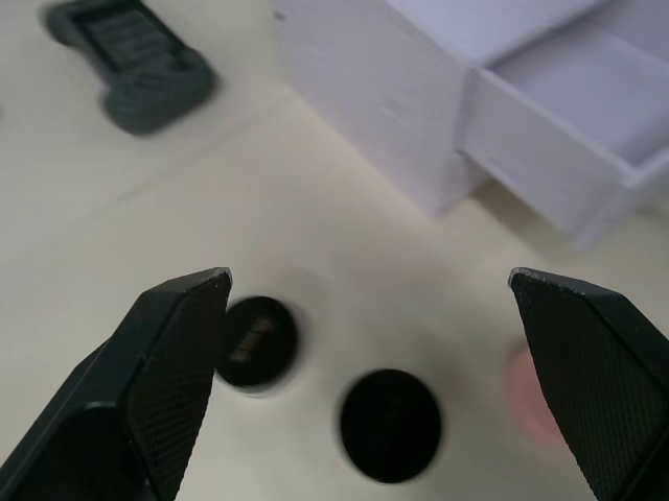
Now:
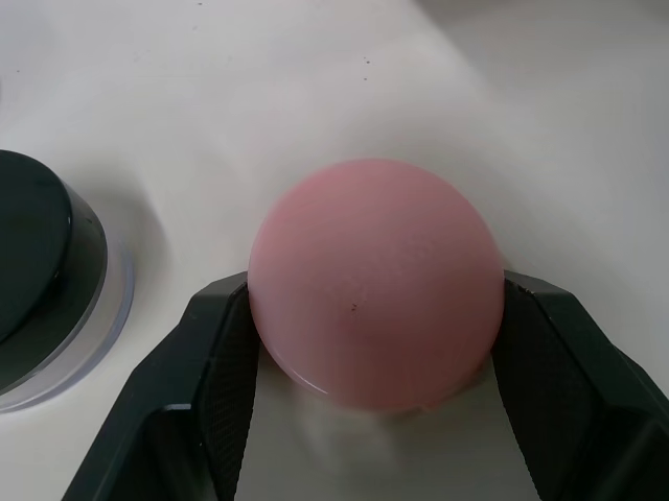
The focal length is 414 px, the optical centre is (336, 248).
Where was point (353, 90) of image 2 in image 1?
[484, 280]
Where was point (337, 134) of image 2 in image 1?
[487, 310]
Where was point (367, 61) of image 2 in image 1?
[484, 260]
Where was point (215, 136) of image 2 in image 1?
[424, 321]
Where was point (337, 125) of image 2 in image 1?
[484, 304]
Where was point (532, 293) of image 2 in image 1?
on the gripper
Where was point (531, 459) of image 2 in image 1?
on the gripper
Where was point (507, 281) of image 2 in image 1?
on the gripper
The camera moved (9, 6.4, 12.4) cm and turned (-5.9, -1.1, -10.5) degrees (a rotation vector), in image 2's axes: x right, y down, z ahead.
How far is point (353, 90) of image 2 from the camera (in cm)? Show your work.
Match in image 1: (484, 280)
Lens distortion: small
With the camera's turn undone = (484, 280) rotated by (5.9, 1.1, 10.5) degrees = (488, 265)
Parallax in y = 265 - 90 = 175 px
Pixels from centre = 265 - 248 = 17 px
Depth = (focal length * move down - pixels from centre * move ahead) / parallax = (414 * 6.4 - 17 * 12.4) / 175 = (2649.6 - 210.8) / 175 = 2438.8 / 175 = 13.9 cm
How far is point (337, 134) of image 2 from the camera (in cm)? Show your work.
Match in image 1: (487, 310)
Lens distortion: small
With the camera's turn undone = (487, 310) rotated by (5.9, 1.1, 10.5) degrees = (484, 294)
Parallax in y = 294 - 134 = 160 px
Pixels from centre = 294 - 248 = 46 px
Depth = (focal length * move down - pixels from centre * move ahead) / parallax = (414 * 6.4 - 46 * 12.4) / 160 = (2649.6 - 570.4) / 160 = 2079.2 / 160 = 13.0 cm
